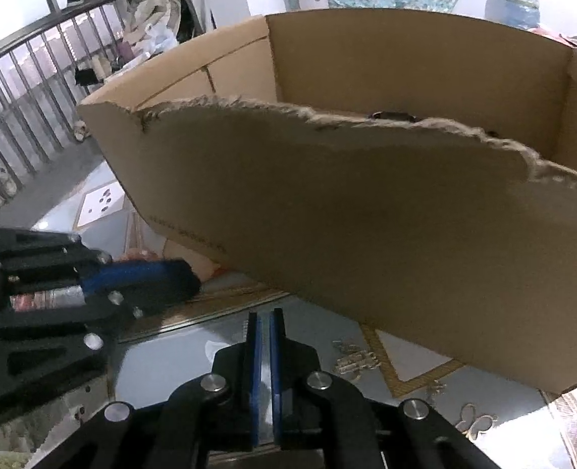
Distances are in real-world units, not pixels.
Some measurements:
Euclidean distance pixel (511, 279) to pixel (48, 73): 275 centimetres
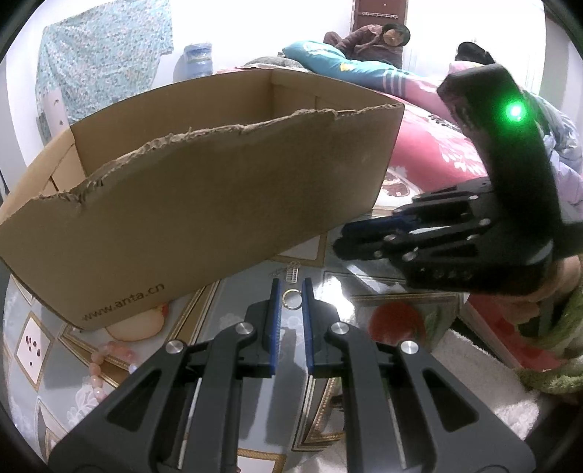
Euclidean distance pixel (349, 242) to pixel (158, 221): 12 centimetres
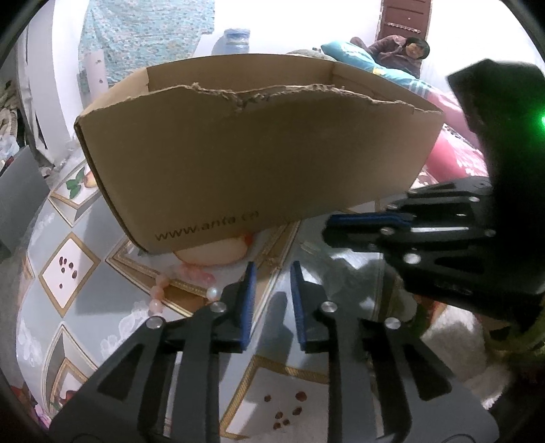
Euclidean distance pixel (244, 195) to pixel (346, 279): 9 centimetres
